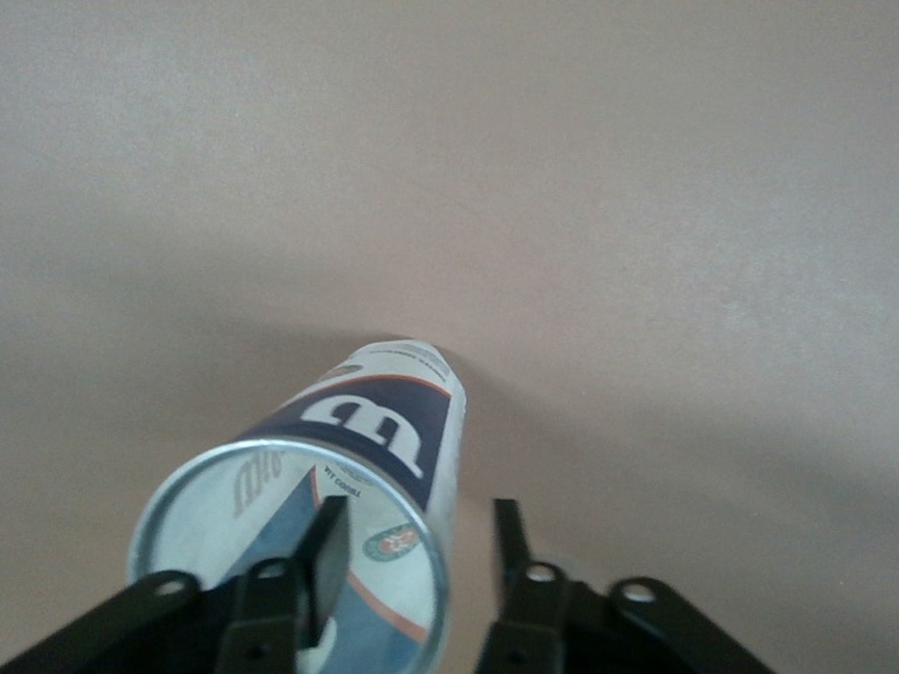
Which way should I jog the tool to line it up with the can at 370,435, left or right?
left
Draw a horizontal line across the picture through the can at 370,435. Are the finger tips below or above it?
below
